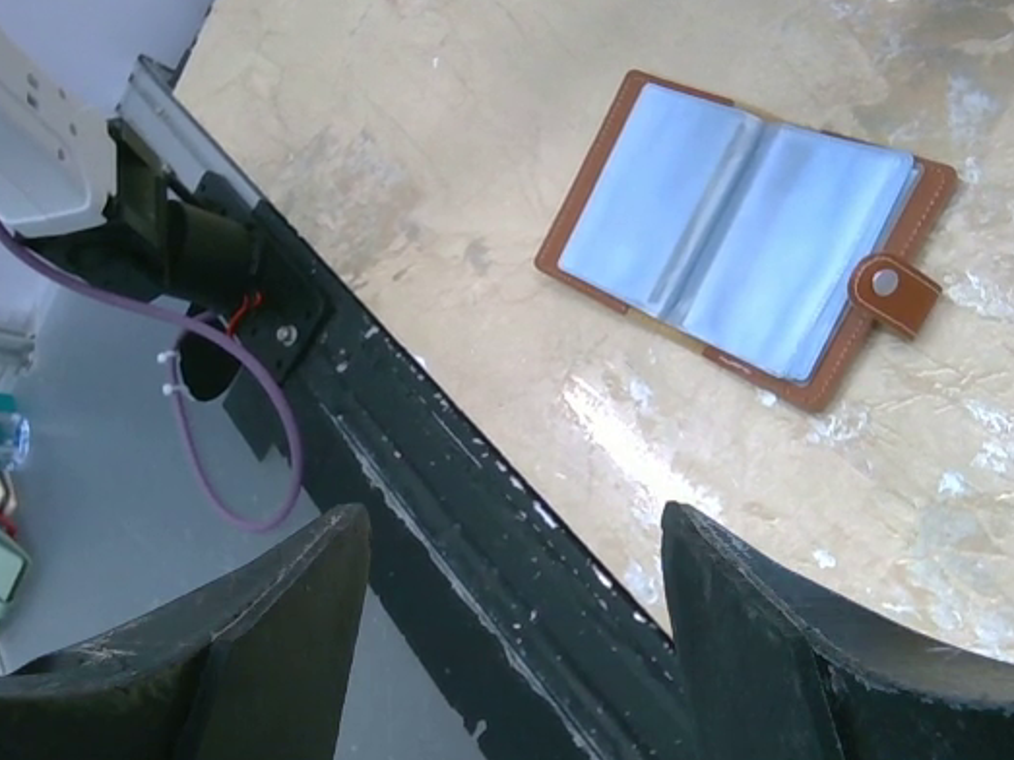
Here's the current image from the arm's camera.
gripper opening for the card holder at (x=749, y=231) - 9.9 cm
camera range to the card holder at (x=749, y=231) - 31.8 cm
